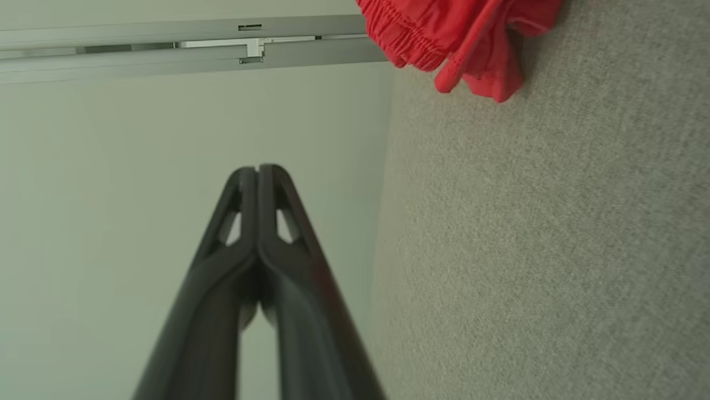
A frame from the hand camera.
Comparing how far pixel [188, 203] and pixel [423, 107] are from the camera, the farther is pixel [188, 203].
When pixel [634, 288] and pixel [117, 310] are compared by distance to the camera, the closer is pixel [634, 288].
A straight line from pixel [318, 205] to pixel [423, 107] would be 0.490m long.
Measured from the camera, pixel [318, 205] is 0.816m away.
